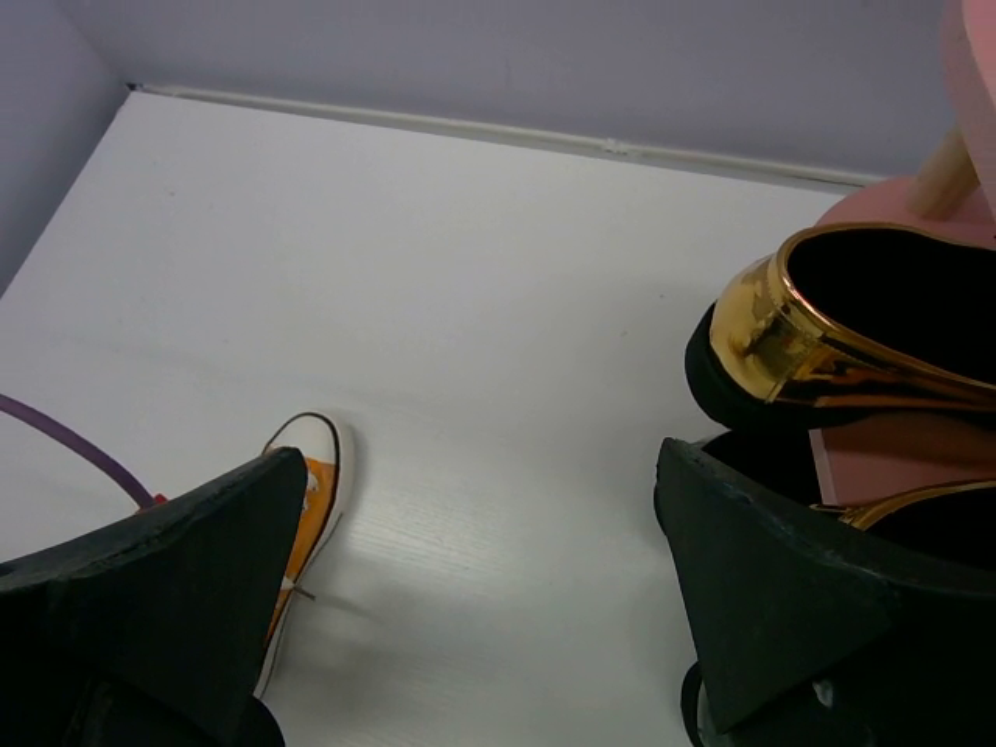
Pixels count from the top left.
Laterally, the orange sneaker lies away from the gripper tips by 15.1 cm to the left.
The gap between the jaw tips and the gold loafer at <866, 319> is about 18.3 cm.
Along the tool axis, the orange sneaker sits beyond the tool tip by 22.7 cm.
